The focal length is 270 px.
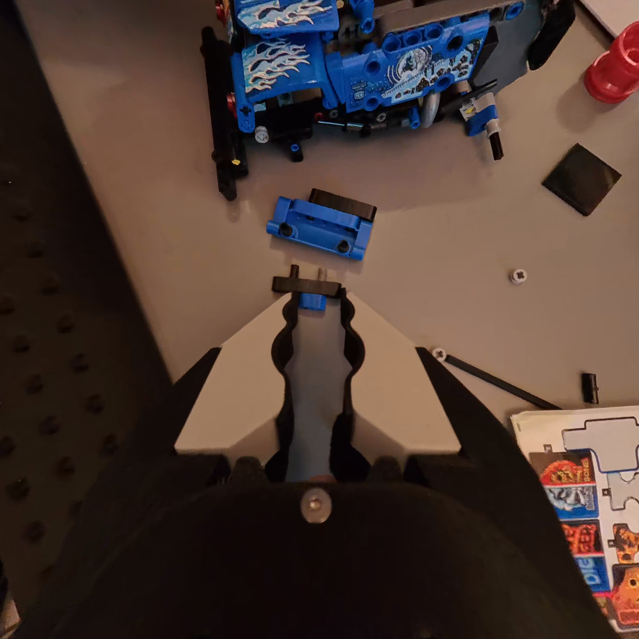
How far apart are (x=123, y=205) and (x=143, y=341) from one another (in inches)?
3.36

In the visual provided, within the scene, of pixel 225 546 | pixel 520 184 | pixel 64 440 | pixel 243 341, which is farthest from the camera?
pixel 520 184

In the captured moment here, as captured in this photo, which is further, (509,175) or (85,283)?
(509,175)

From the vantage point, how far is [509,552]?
44 mm

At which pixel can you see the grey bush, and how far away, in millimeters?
(517, 275), 156 millimeters

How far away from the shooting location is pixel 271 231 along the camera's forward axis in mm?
149

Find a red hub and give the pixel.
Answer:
(615, 65)

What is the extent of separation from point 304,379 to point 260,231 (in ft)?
0.297

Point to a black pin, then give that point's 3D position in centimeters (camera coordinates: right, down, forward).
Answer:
[589,388], at (14.6, 3.7, 14.5)

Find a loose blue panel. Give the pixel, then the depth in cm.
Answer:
(321,224), 15.6 cm

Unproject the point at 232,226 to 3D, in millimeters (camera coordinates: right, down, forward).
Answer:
(-52, -56, 161)

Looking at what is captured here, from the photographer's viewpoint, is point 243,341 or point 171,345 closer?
point 243,341

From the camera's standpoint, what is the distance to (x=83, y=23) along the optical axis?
0.572 ft

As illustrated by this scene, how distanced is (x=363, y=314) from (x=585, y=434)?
5.39 inches

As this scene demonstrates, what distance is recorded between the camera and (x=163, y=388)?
0.144 metres

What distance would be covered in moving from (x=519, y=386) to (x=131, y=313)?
219 millimetres

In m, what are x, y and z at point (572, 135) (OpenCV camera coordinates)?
(0.154, -0.112, 0.163)

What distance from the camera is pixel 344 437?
0.146 metres

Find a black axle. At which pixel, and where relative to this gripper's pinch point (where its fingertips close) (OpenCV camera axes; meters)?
(498, 383), offset (0.097, 0.050, -0.007)

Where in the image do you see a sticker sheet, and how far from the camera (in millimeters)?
[587,501], 135 millimeters

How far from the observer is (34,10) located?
0.175 metres

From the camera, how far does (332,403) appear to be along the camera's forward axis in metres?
0.149

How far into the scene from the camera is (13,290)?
5.38 inches
